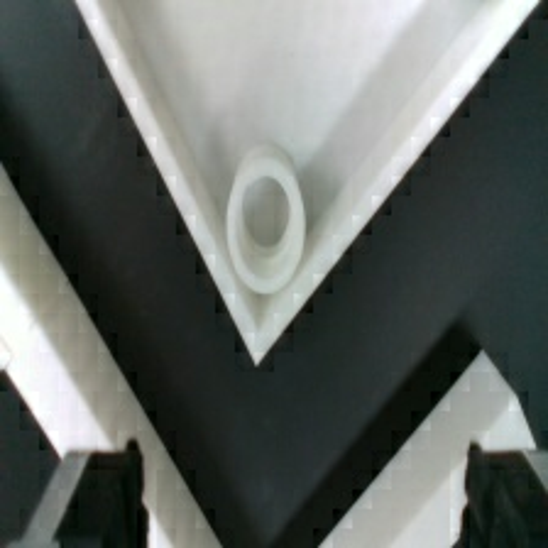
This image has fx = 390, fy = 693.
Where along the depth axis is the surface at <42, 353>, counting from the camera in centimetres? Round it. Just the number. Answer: 17
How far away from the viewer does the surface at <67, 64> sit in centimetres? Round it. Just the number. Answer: 17
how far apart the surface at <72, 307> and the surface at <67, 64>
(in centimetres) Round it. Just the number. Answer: 6
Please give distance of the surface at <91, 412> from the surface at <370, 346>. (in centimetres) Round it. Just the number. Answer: 14
